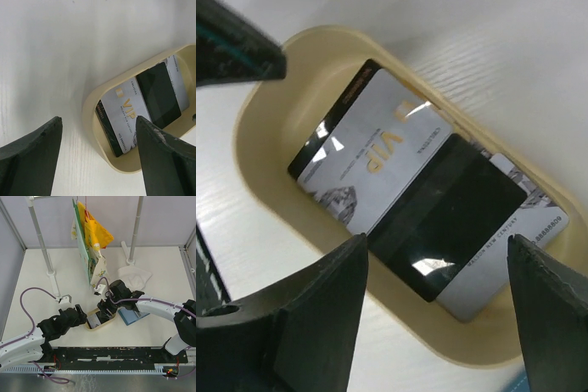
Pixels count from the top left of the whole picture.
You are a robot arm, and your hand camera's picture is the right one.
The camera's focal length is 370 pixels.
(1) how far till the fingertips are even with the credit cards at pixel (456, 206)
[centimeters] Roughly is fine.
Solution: Close to 4 cm.
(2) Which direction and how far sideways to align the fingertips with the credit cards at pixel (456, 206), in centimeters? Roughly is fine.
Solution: About 1 cm right.
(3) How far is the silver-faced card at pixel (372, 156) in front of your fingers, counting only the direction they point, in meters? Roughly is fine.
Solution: It's 0.07 m.
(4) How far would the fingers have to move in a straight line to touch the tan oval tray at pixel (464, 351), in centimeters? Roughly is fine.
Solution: About 7 cm from the tan oval tray at pixel (464, 351).
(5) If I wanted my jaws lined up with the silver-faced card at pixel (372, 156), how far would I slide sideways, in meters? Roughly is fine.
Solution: Roughly 0.04 m left.
